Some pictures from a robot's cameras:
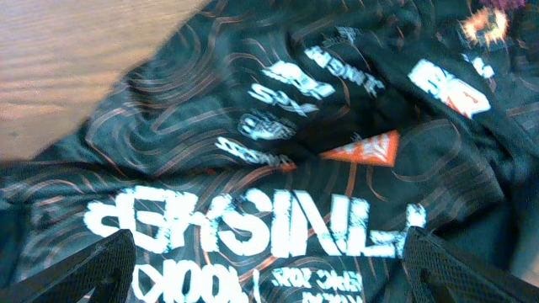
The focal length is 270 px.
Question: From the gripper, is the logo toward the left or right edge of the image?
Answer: Right

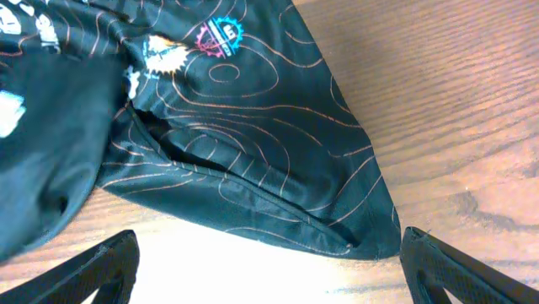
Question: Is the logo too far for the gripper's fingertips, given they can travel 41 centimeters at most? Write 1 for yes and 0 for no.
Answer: 0

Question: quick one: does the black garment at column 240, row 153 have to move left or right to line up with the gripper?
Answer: Right

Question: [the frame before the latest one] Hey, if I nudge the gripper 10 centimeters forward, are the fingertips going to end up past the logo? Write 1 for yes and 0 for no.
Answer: 0

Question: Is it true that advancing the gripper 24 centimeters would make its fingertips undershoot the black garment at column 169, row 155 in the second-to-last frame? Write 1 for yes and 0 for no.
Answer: 0

